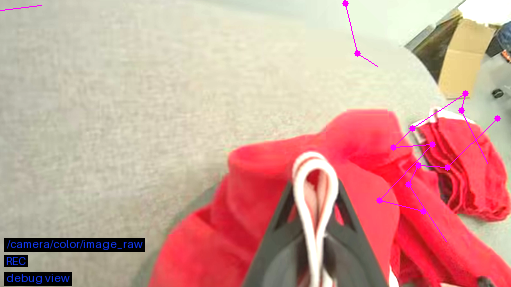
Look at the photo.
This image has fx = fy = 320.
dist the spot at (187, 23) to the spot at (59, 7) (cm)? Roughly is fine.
7
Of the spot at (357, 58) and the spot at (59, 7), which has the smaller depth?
spot at (59, 7)
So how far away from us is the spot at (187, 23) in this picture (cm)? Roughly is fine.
23
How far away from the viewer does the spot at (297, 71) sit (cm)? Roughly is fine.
26
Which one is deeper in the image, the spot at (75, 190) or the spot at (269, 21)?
spot at (269, 21)
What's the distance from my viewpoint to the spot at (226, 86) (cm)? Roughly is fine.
22
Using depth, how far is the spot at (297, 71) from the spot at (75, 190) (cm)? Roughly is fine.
18
